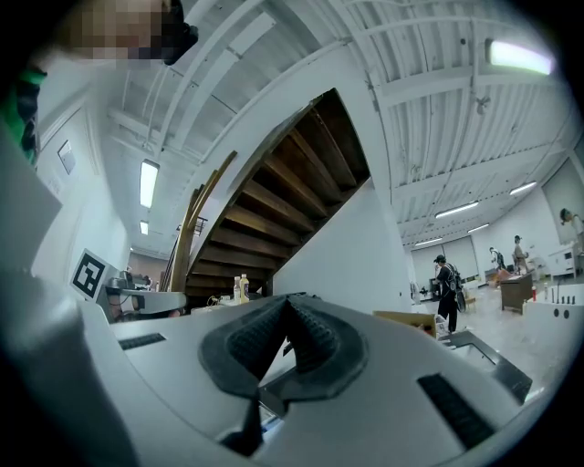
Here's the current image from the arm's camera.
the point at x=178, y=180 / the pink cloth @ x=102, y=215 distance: not in this picture
